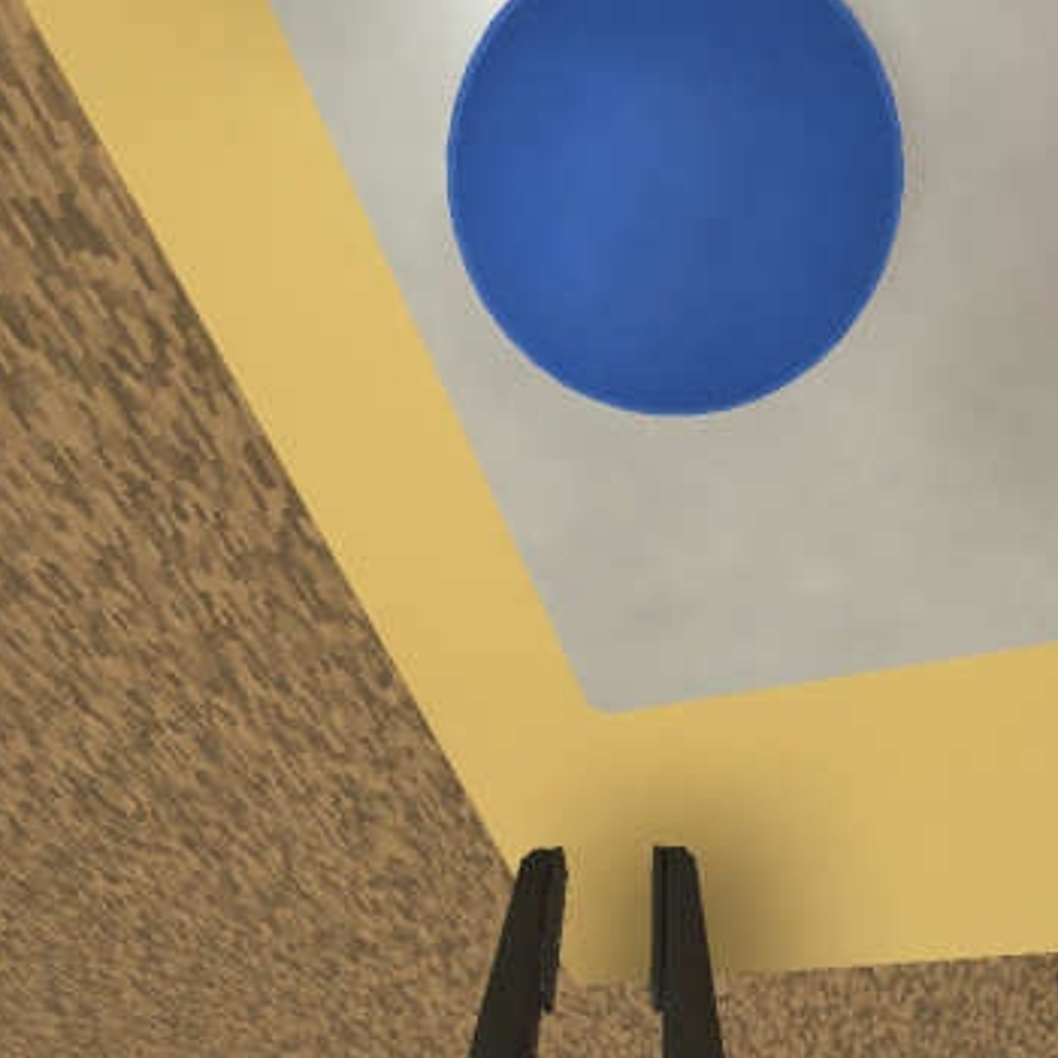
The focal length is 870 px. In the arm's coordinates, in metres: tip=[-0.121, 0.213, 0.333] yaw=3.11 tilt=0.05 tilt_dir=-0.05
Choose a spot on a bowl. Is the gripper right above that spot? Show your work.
Bowl: at (675, 167)
Going straight down, the gripper lands at: (685, 192)
Offset right in the picture ≈ -0.003 m
Offset up in the picture ≈ 0.010 m
Picture right, in the arm's axes = (cos(yaw), sin(yaw)) = (cos(3.11), sin(3.11)) = (-1.000, 0.032)
Picture up, in the arm's axes = (-sin(yaw), cos(yaw)) = (-0.032, -1.000)
Move = offset right × picture right + offset up × picture up = -0.003 × (-1.000, 0.032) + 0.010 × (-0.032, -1.000) = (0.003, -0.010) m
New position = tip + move = (-0.121, 0.213) + (0.003, -0.010) = (-0.118, 0.203) m
Distance to move = √(0.003² + (-0.010)²) = 0.010 m
Lined up (within 0.02 m)? 0.010 < 0.02, so yes
